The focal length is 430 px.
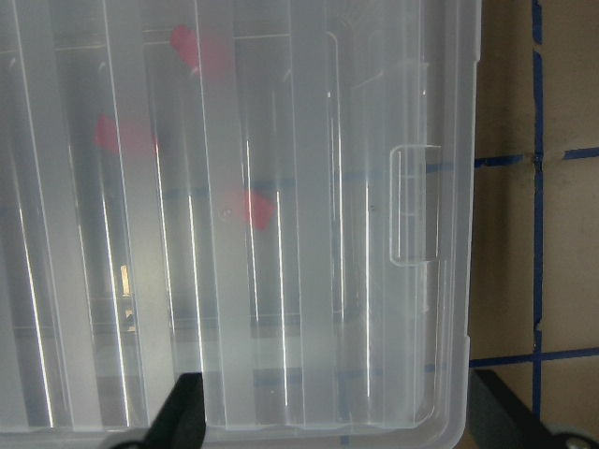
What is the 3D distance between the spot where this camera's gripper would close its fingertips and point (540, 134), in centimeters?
43.3

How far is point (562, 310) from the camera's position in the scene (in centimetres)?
51.2

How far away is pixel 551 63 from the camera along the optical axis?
0.46m

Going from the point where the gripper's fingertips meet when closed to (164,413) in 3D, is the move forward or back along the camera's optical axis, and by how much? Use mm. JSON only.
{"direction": "back", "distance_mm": 42}

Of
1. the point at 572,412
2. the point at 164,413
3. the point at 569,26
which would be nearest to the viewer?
the point at 164,413

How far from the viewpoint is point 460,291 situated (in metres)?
0.29

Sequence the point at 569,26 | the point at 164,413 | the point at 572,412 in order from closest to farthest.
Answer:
the point at 164,413
the point at 569,26
the point at 572,412

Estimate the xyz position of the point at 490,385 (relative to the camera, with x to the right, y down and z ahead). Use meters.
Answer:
(0.056, 0.050, 0.131)

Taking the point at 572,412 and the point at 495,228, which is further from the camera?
the point at 572,412

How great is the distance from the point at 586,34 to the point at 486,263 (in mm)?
269

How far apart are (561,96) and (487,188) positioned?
125mm

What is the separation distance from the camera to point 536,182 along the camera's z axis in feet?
1.59

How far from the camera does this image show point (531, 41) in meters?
0.46

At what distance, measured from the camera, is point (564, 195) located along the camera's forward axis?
1.603 feet

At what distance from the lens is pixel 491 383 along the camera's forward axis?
0.13 m

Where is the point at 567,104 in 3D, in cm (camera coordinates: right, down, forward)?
(28.7, -12.8, 47.1)

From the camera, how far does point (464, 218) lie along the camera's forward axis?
0.28 metres

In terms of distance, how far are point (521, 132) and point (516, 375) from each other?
0.29 m

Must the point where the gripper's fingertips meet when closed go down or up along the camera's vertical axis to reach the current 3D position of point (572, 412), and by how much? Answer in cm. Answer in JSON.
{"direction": "down", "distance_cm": 17.9}

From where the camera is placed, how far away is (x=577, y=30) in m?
0.46

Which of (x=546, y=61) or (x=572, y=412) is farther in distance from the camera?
(x=572, y=412)

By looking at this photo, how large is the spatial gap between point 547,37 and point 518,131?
3.97 inches

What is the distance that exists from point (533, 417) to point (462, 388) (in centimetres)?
22.6

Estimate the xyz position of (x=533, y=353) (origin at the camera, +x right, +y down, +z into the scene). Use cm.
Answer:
(27.6, 15.9, 52.1)

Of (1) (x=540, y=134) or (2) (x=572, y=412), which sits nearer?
(1) (x=540, y=134)

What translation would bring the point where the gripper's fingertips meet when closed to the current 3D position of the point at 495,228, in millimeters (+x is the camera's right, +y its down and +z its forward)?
(207, -52, 335)
